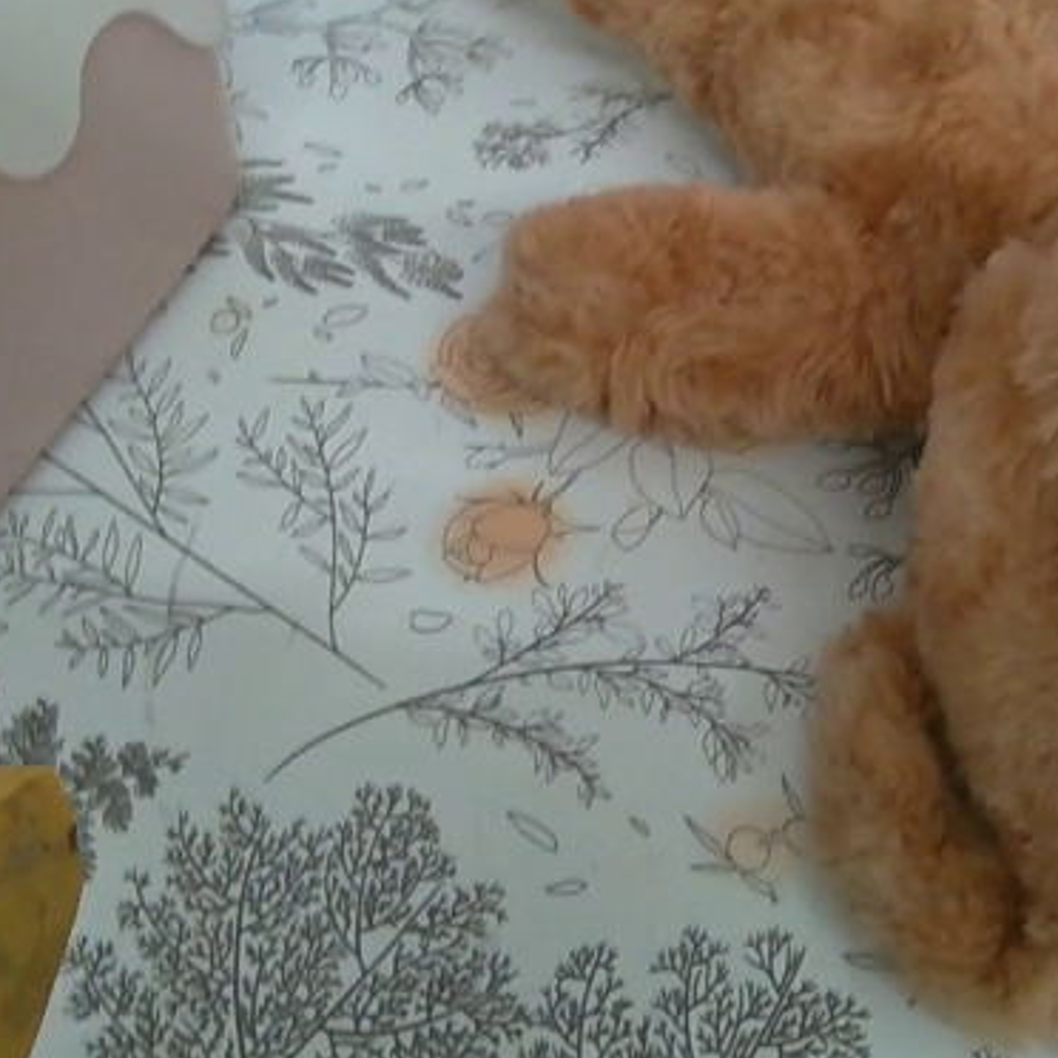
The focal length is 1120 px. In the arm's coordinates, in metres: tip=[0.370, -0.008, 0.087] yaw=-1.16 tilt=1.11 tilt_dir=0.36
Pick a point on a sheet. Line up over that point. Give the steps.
Sheet: pixel (413, 698)
Going straight down, the gripper lands at: (561, 1001)
Offset right in the image ≈ -0.025 m
Offset up in the image ≈ 0.043 m
Image right, in the arm's axes = (cos(yaw), sin(yaw)) = (cos(-1.16), sin(-1.16)) = (0.399, -0.917)
Image up, in the arm's axes = (-sin(yaw), cos(yaw)) = (0.917, 0.399)
Move = offset right * image right + offset up * image up = -0.025 * (0.399, -0.917) + 0.043 * (0.917, 0.399) = (0.029, 0.040) m
New position = tip + move = (0.370, -0.008) + (0.029, 0.040) = (0.399, 0.032) m
Distance to move = sqrt(0.029^2 + 0.040^2) = 0.049 m
Lined up already (within 0.02 m)? 0.049 >= 0.02, so no
